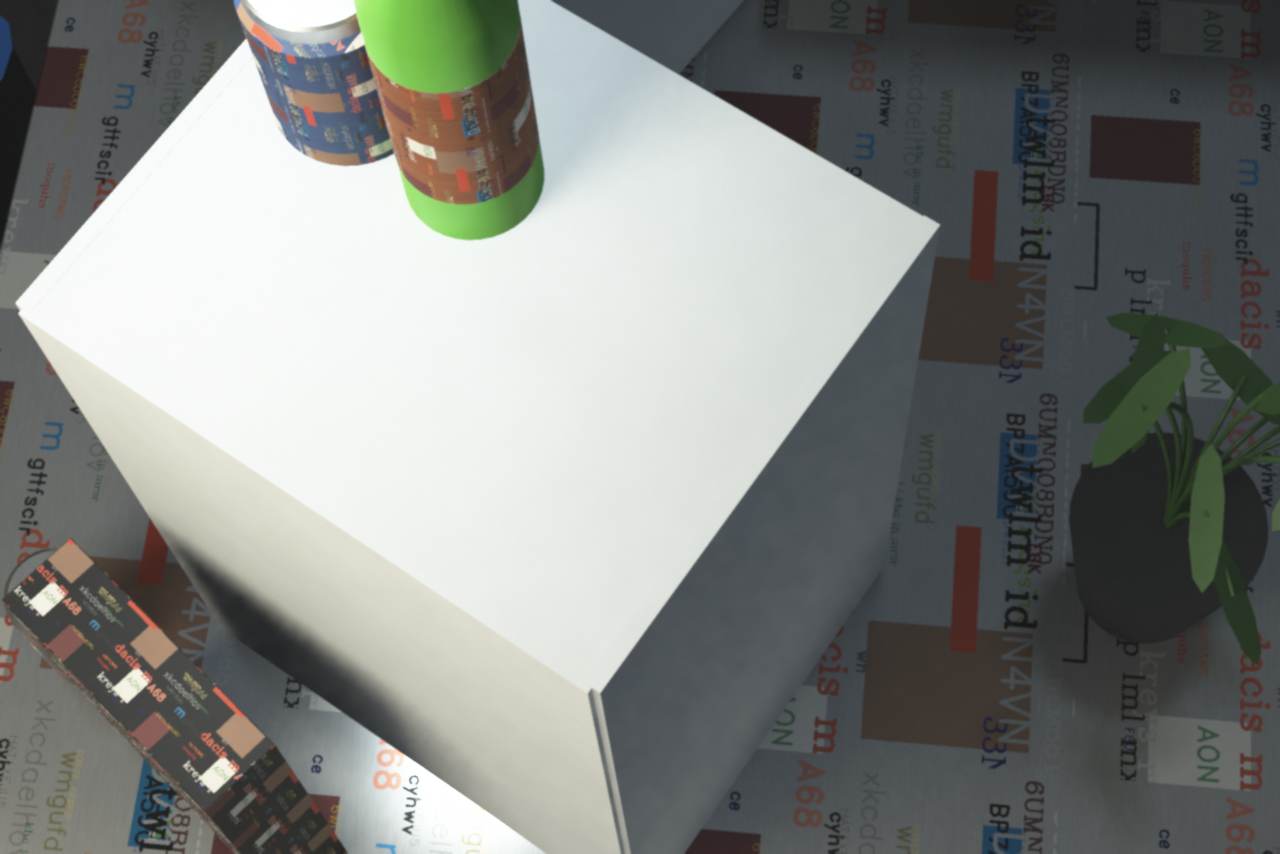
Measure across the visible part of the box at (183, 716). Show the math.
Physical span ≈ 6.0 cm
Edge pixels: (143, 756), (216, 685)
Apparent span = √((216 - 143)² + (756 - 685)²) = 102 px
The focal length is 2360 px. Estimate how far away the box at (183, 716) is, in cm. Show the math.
Distance = focal length × physical span / apparent span = 2360 × 6.0 / 102 = 138.8 cm
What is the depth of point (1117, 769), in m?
1.671
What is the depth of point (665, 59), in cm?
186.3
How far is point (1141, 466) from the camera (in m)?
1.631
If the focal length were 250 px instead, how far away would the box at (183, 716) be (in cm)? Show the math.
Distance = focal length × physical span / apparent span = 250 × 6.0 / 102 = 14.7 cm
